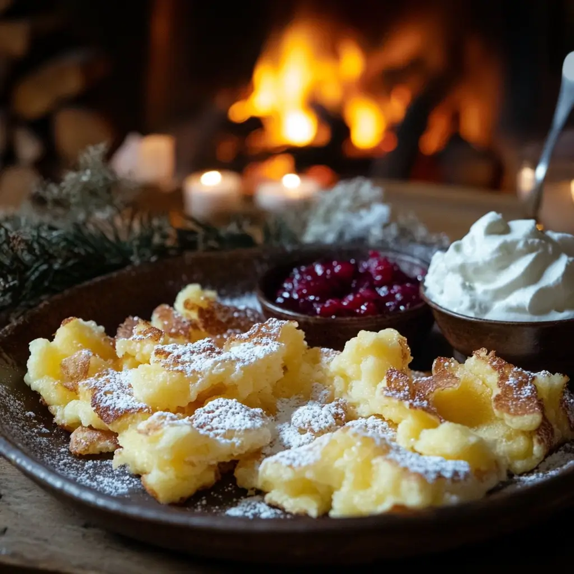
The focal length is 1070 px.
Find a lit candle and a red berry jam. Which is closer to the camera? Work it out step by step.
Lit candle: at (285, 193), depth ≈ 86.7 cm
Red berry jam: at (350, 288), depth ≈ 61.8 cm
Comparison: 61.8 < 86.7
Closer: red berry jam
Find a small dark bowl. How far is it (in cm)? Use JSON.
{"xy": [346, 325], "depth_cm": 58.0}
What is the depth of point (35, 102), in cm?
111.0
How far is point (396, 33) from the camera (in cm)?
109.4
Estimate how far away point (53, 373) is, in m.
0.55
